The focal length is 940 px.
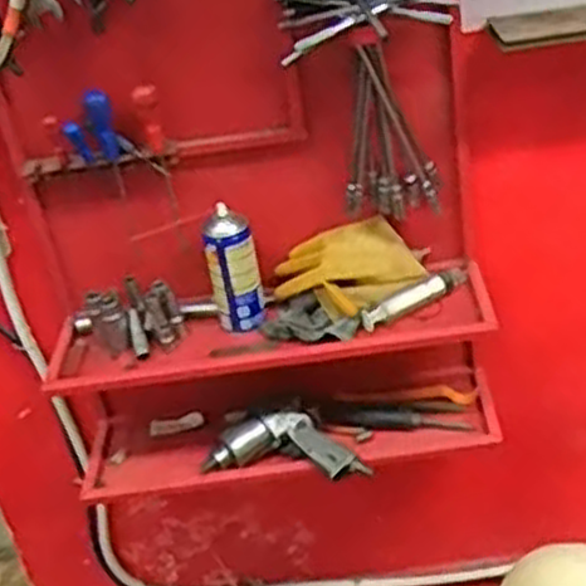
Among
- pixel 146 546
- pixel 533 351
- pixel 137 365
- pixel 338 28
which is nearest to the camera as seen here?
pixel 338 28

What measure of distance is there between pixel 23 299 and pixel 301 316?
44.6 centimetres

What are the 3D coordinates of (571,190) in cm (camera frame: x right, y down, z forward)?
(41.0, -15.0, 135.8)

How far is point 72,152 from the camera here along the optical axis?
4.164ft

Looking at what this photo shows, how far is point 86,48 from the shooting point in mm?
1135

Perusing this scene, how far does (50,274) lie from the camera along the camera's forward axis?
1.430 m

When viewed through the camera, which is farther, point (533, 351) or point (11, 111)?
point (533, 351)

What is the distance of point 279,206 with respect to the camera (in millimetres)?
1334

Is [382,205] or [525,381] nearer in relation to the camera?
[382,205]

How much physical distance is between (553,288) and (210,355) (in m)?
0.547

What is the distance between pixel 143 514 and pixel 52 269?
46.2 centimetres

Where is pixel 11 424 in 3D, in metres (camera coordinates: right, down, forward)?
(-0.461, 0.215, 1.609)

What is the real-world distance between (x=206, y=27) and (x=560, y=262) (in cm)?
64.5

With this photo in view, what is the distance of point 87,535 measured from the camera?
172.0 centimetres

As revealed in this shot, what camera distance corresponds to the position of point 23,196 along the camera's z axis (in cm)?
133.3

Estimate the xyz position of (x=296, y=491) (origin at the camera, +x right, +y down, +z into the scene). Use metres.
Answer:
(0.007, 0.332, 1.613)

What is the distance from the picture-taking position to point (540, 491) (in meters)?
1.629

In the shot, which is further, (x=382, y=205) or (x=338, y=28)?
(x=382, y=205)

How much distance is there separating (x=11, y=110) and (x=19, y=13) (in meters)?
0.121

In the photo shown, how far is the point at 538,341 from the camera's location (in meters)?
1.495

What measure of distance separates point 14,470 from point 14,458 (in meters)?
0.024

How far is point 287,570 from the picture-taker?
170.8 cm

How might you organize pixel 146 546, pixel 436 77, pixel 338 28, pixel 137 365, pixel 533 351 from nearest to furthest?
pixel 338 28
pixel 436 77
pixel 137 365
pixel 533 351
pixel 146 546
